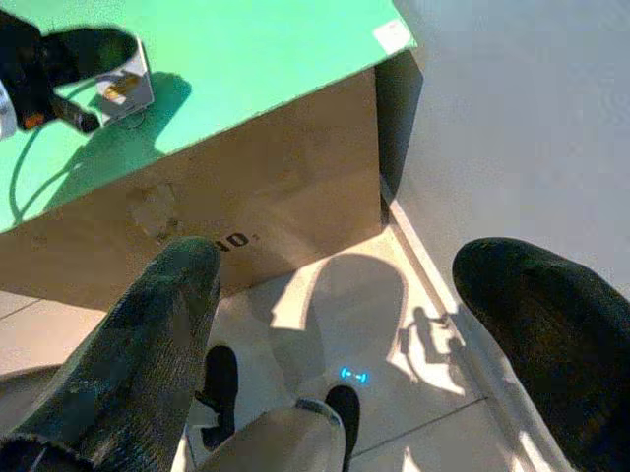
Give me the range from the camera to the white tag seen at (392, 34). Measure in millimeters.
320
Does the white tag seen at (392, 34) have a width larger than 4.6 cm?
no
